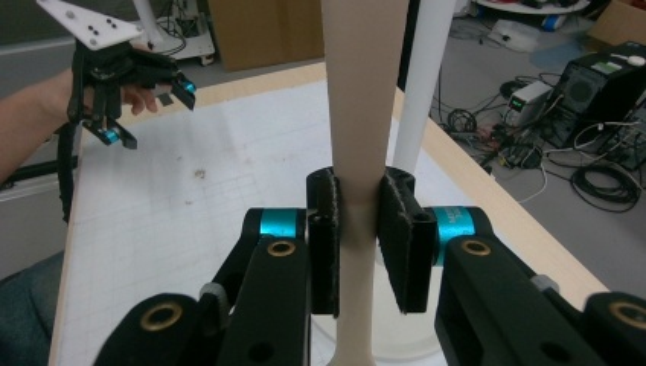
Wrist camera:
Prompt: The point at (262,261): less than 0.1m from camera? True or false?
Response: true

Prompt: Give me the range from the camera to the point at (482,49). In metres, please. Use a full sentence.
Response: The distance between the camera and the point at (482,49) comes out to 2.17m.

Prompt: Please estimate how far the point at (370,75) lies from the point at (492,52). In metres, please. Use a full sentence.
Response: The 3D distance between the point at (370,75) and the point at (492,52) comes to 2.47m.

